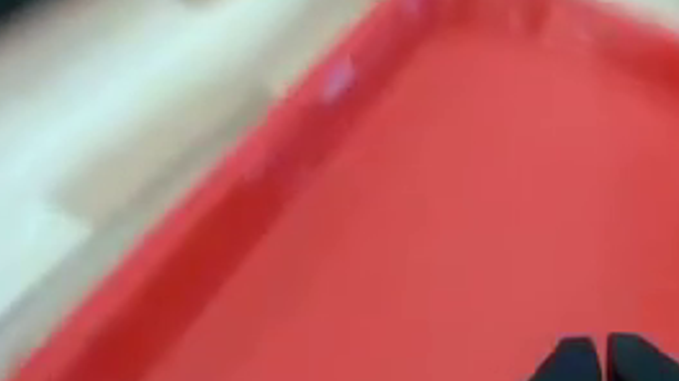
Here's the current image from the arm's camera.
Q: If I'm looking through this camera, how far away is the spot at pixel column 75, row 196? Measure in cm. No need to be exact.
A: The camera is 31 centimetres from the spot at pixel column 75, row 196.
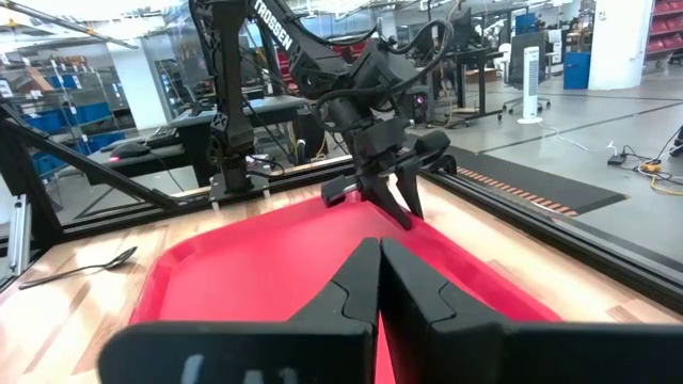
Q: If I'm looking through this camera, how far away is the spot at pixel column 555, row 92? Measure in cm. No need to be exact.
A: The camera is 540 centimetres from the spot at pixel column 555, row 92.
